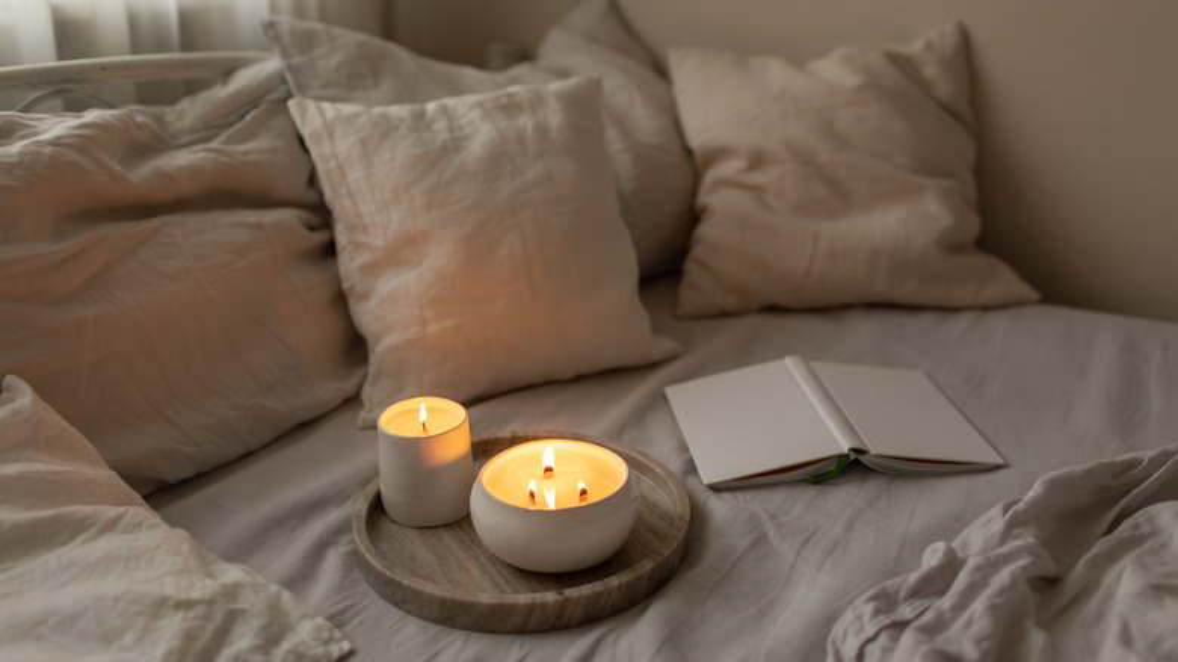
**Question:** For the log: distance between the round wooden tray at <509, 590> and the tall cylindrical candle at <425, 461>?
**Answer:** approx. 0.14 m

**Question:** distance from the spot at pixel <799, 189> to the beige linen pillow at <481, 242>?
**Answer:** approx. 0.49 m

**Question:** distance from camera to the tall cylindrical candle at <425, 461>?
**Answer:** approx. 1.16 m

